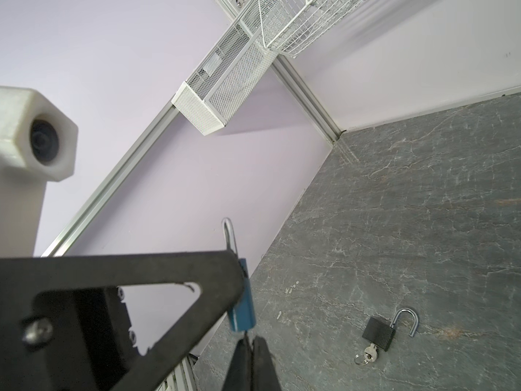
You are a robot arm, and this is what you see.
In the left-right direction, the black padlock is displaced from the claw by 0.17 m to the right.
Moving straight along its axis, the tool tip reaches the level of the black padlock after 0.15 m.
